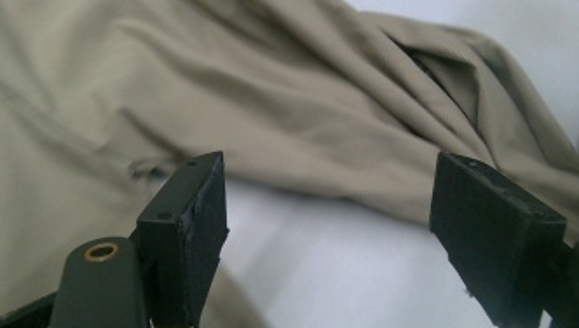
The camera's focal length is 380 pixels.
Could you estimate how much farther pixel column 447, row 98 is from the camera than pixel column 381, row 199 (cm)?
4.0
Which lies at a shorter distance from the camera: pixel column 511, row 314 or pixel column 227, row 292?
pixel column 511, row 314
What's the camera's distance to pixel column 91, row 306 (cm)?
5.5
